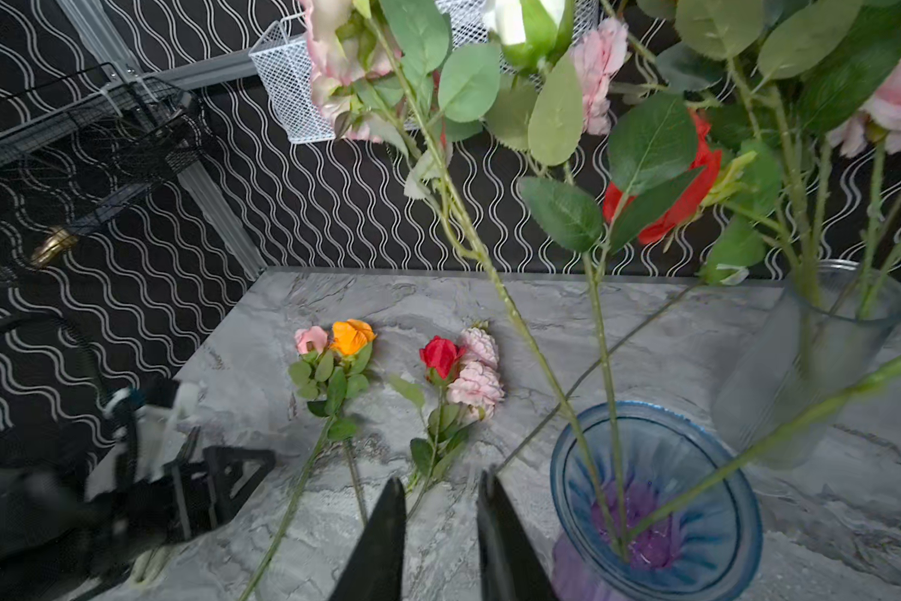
Operator: If the pink bloom at [600, 52] were moved to the opposite side of the gripper, would it then be to the left of the gripper from the camera's view?
Robot: Yes
Operator: To slide the pink bloom at [600, 52] toward the centre of the photo, which side of it should I push, right or left?
Robot: Right
Operator: Would at least one of these be false in the camera view: 'the vase at [691, 565] is right of the gripper', 'the gripper is left of the vase at [691, 565]'?
Robot: No
